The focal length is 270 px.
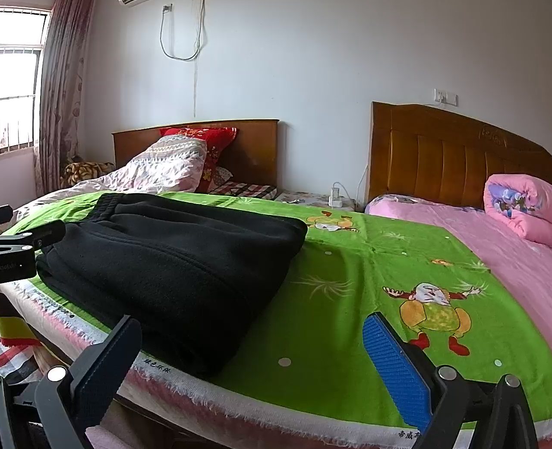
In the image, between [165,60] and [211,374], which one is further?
[165,60]

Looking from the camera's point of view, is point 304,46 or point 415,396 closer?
point 415,396

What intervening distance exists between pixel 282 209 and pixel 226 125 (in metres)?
1.376

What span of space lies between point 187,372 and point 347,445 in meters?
0.129

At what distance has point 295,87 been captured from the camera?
5.408 ft

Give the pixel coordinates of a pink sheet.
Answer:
(531, 285)

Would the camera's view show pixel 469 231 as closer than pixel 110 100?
Yes

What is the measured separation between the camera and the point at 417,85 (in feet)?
4.736

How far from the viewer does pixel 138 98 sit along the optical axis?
1.885 meters

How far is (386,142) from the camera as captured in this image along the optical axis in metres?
1.509

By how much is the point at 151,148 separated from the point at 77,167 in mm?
783

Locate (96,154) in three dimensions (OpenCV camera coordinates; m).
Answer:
(-1.739, -0.731, 2.111)

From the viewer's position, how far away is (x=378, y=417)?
0.138m

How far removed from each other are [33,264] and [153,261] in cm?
9.8

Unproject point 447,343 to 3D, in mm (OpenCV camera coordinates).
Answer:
(177, 115, 208)

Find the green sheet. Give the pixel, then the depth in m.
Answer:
[381, 259], 0.395 m

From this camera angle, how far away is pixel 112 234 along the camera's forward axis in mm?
252

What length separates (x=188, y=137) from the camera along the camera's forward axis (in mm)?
1556

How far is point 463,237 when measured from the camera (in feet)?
2.716
